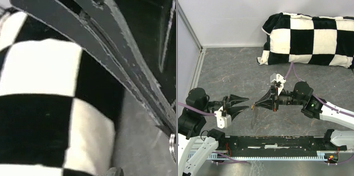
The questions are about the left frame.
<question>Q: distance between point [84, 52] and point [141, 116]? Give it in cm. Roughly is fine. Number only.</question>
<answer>19</answer>
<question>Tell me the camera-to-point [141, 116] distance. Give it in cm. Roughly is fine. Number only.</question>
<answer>75</answer>
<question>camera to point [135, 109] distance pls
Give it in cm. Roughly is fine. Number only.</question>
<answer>78</answer>
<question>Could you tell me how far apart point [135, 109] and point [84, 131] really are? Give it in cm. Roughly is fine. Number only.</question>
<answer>14</answer>
